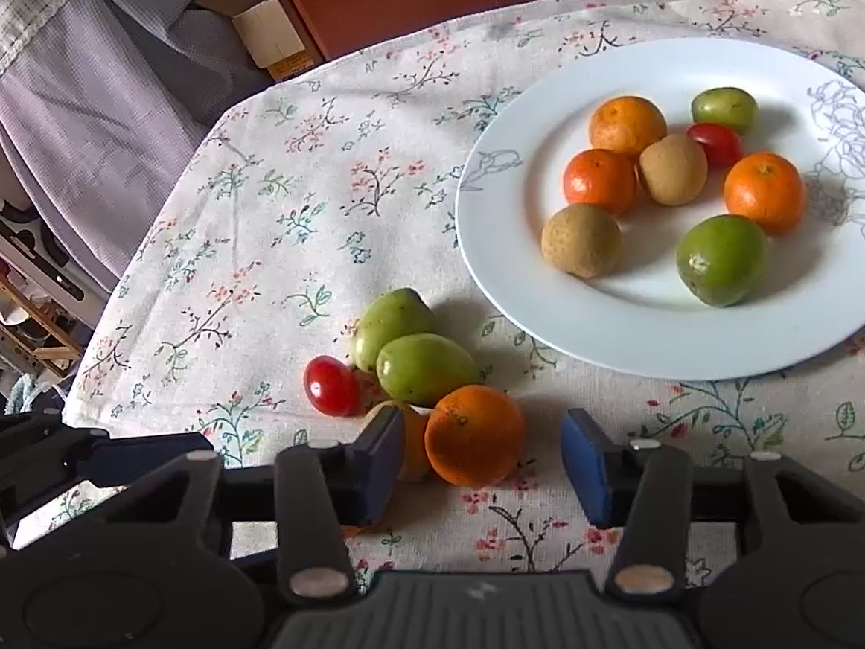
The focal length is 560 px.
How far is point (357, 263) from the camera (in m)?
0.26
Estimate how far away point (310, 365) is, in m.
0.22
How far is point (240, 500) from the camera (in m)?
0.09
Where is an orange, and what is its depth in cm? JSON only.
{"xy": [476, 434], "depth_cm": 16.2}
